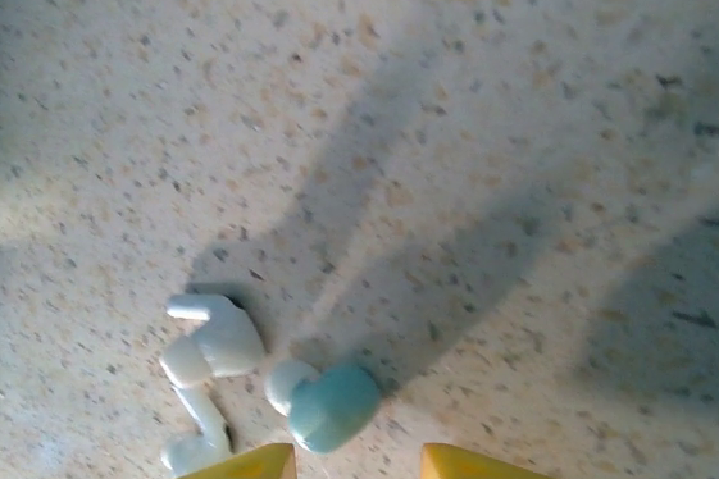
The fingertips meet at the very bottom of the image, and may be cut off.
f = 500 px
**How long is a straight line from the fingertips to the loose teal earbud at 330,404?**
1.4 cm

